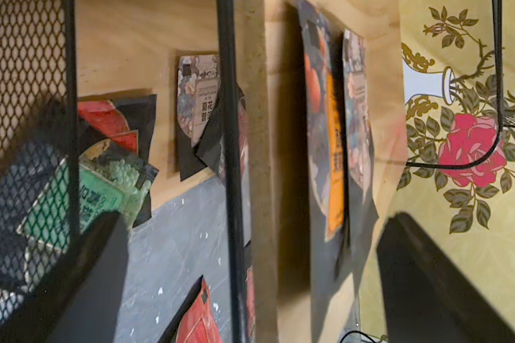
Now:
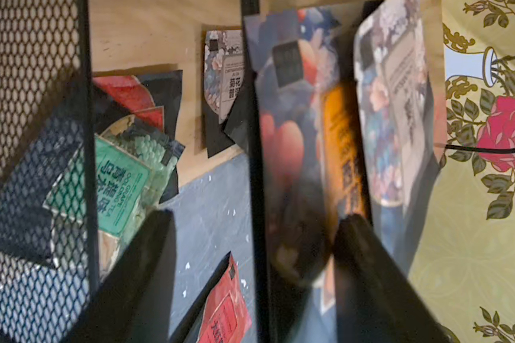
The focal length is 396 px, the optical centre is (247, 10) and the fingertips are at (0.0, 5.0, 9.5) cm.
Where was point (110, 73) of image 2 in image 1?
[86, 98]
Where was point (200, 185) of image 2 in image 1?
[173, 209]
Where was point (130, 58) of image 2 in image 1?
[105, 83]
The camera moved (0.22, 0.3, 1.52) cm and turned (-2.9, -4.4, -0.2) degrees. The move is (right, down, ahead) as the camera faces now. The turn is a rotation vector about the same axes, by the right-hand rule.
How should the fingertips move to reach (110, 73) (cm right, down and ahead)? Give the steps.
Same point in image 1: (86, 98)
Lens distortion: small
Corrected for the turn = (86, 98) rotated by (2.9, 4.4, 0.2) degrees = (122, 75)
Parallax in x = 122 − 110 = 12 px
Pixels from centre = 122 − 247 = -125 px
Depth = (focal length × move right − pixels from centre × move ahead) ÷ parallax = (396 × 0.22 − (-125) × 1.52) ÷ 12 = (87.12 − (-190)) ÷ 12 = 277.12 ÷ 12 = 23.1 cm
Right of the camera ≈ -8.0 cm
Down from the camera ≈ 3.4 cm
From the fingertips = (right, down, depth) − fingertips = (-8.0, 3.4, 23.1) − (0.0, 5.0, 9.5) = (-8.0, -1.6, 13.6) cm
Between the fingers? no
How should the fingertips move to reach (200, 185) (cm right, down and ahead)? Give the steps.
Same point in image 1: (173, 209)
Lens distortion: small
Corrected for the turn = (173, 209) rotated by (2.9, 4.4, 0.2) degrees = (205, 182)
Parallax in x = 205 − 200 = 5 px, too small to triangulate
Depth by eye ≈ 31.9 cm
Right of the camera ≈ -3.7 cm
Down from the camera ≈ 13.2 cm
From the fingertips = (right, down, depth) − fingertips = (-3.7, 13.2, 31.9) − (0.0, 5.0, 9.5) = (-3.7, 8.2, 22.4) cm
Between the fingers? no
